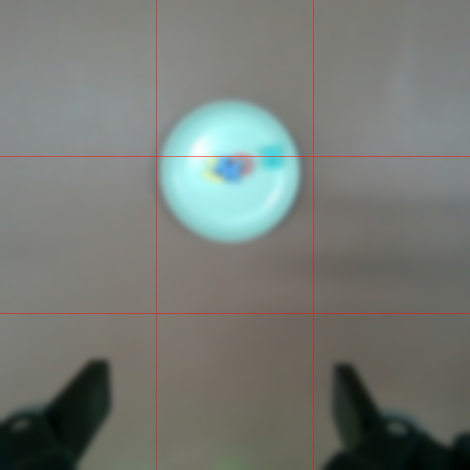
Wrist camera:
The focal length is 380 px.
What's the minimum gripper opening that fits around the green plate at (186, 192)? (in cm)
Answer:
20
